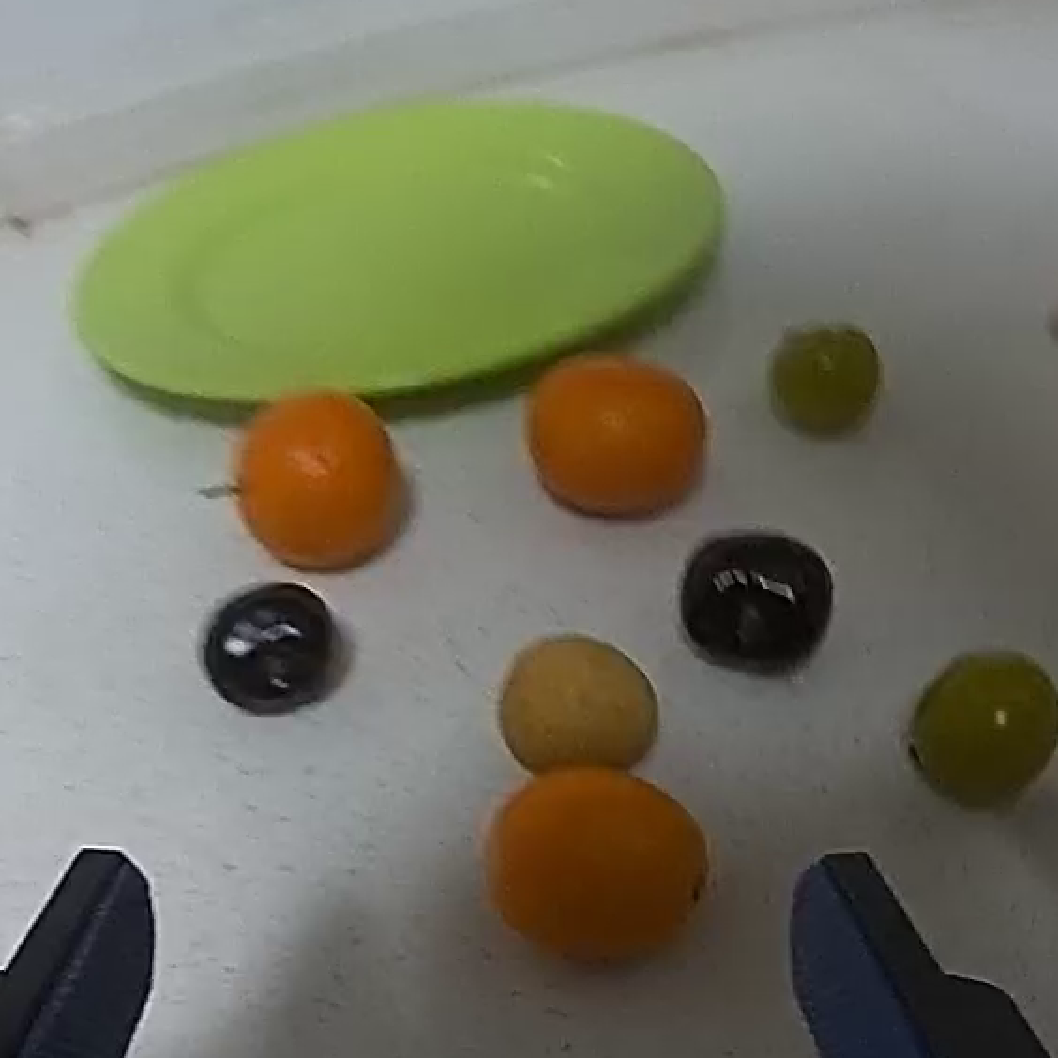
Of the two, the green plate at [385, 250] and the green fruit at [989, 717], the farther is the green plate.
A grasp on the orange at [593, 860] requires a jaw opening of about 3.4 cm.
The direct distance between the green plate at [385, 250] and the orange at [593, 860] works out to 27.1 cm.
The camera sees the orange at [593, 860] at a depth of 17.0 cm.
